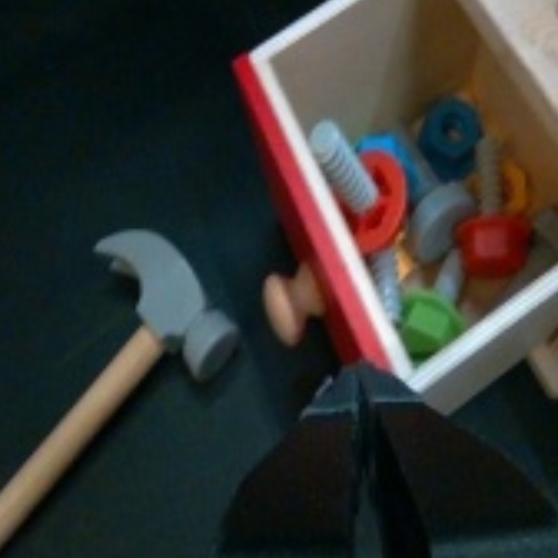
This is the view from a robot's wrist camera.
The distance from the camera to point 34,440 is 10.2 inches.
From the look of it, point 503,466 is 3.3 inches from the camera.
The distance between the lens and point 496,466 is 3.3 inches.
From point 250,503 to point 526,499 it is 1.7 inches.
Point 34,440 and point 423,479 are 9.0 inches apart.
Relative to the camera, point 423,479 sits at a depth of 3.3 inches.
The camera's distance to point 250,503 comes out to 3.2 inches.
